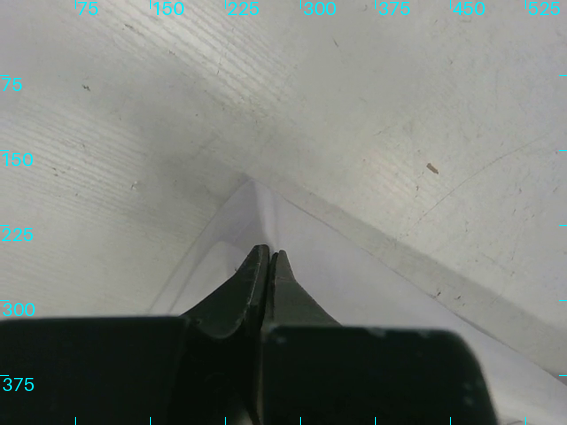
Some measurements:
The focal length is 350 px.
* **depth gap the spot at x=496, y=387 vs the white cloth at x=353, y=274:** 109 mm
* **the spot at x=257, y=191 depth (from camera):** 216 mm
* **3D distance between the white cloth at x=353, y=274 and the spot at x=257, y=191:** 102 mm
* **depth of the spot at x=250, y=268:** 115 mm
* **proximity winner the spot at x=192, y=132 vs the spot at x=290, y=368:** the spot at x=290, y=368
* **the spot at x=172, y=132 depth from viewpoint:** 190 mm
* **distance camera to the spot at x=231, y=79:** 189 mm
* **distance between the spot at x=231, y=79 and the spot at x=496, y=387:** 409 mm
